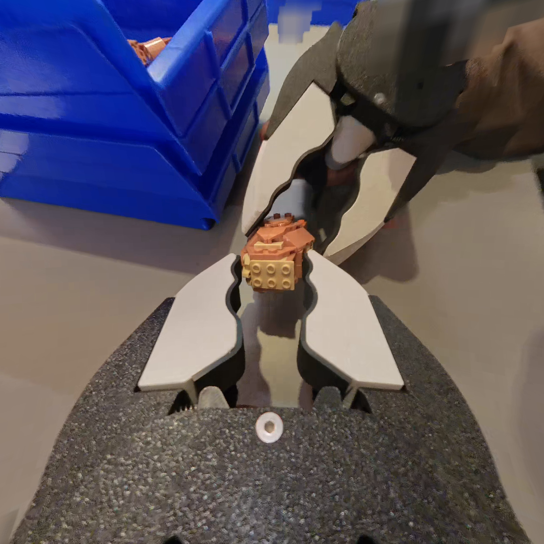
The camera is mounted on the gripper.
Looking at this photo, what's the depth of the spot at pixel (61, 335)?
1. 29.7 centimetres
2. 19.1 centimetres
2
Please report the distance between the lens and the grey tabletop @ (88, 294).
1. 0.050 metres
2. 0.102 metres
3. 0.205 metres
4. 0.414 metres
3
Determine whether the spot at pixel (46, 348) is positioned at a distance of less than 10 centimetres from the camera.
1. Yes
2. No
2
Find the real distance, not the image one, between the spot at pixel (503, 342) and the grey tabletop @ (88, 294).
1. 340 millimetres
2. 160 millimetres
1
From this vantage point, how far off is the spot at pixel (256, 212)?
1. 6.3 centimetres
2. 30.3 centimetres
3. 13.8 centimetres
3
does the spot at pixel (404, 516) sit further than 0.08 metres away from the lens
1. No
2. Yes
1
